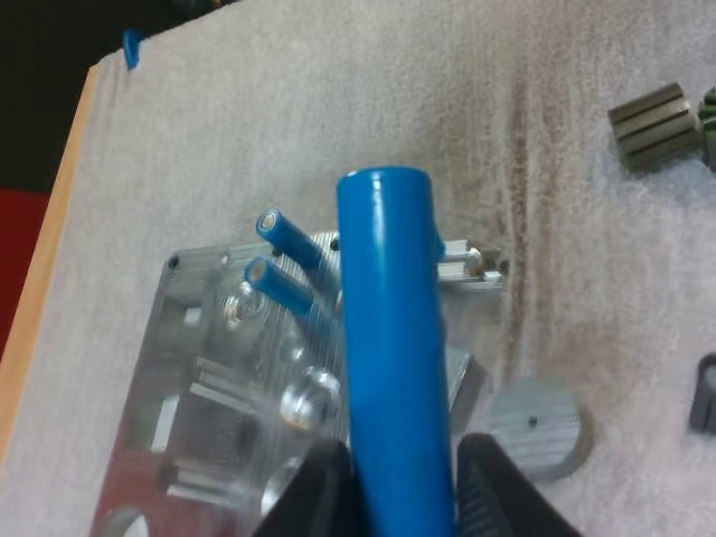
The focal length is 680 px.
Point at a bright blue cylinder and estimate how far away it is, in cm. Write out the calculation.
Location: (264, 274)
Opposite edges: (271, 298), (288, 275)
Size in the image = sqrt((288 - 271)**2 + (298 - 275)**2) = 29 px
Physical size ~ 1.7 cm
Depth = focal length * physical size / size in the image = 680 * 1.7 / 29 = 39.9 cm
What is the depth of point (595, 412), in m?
0.37
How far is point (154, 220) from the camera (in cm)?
62.5
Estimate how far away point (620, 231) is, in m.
0.41
